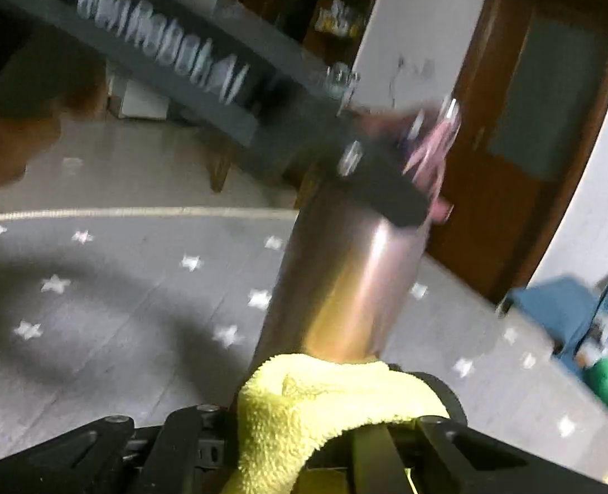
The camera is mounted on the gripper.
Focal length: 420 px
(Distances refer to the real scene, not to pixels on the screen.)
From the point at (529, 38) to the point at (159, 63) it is 240.1 centimeters.
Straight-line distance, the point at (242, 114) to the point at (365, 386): 7.3 centimeters.
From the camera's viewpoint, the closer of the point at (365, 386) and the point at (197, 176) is the point at (365, 386).
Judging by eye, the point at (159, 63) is 7.6 centimeters from the camera.
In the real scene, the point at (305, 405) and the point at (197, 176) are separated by 261.1 centimeters, point to point.
